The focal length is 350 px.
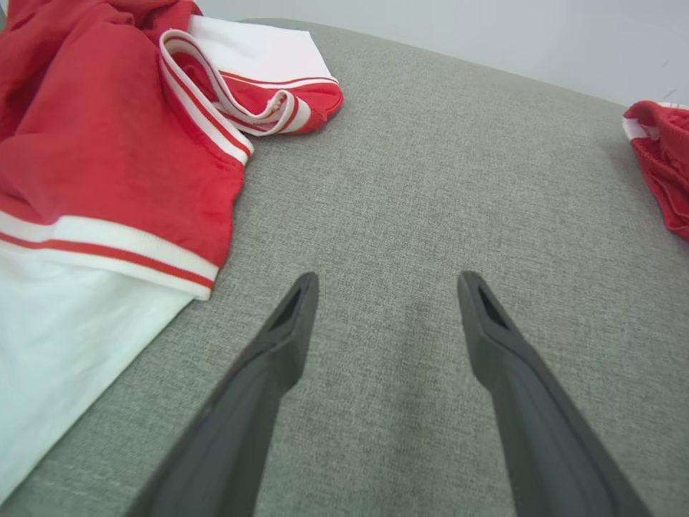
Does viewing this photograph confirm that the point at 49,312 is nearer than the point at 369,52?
Yes

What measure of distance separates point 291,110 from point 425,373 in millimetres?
147

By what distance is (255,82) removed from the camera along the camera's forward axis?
0.788ft

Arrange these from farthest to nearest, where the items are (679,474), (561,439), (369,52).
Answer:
(369,52) > (679,474) > (561,439)

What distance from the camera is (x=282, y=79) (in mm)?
244

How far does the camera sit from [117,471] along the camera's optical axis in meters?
0.115

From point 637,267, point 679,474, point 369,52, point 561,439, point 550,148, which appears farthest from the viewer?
point 369,52

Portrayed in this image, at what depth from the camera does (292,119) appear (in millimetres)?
193

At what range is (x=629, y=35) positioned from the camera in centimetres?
44.7

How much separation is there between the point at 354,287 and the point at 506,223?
0.297 ft

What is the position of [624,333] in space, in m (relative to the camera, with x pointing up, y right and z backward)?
(-0.034, 0.127, -0.141)

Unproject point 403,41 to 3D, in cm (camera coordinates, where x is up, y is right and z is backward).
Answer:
(34.7, 9.4, -55.5)

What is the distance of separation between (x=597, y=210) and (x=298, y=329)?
0.633 feet

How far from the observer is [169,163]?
0.165 metres

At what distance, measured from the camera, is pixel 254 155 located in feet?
0.651

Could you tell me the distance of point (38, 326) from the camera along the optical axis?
0.121m

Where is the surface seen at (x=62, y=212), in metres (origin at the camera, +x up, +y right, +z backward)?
(0.016, -0.100, -0.132)

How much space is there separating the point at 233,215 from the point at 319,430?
10.4cm

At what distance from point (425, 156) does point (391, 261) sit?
8.3 cm

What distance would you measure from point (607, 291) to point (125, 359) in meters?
0.209

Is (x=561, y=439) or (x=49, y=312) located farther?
(x=49, y=312)

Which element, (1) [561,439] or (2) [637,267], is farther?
(2) [637,267]

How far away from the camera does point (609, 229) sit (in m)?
0.178
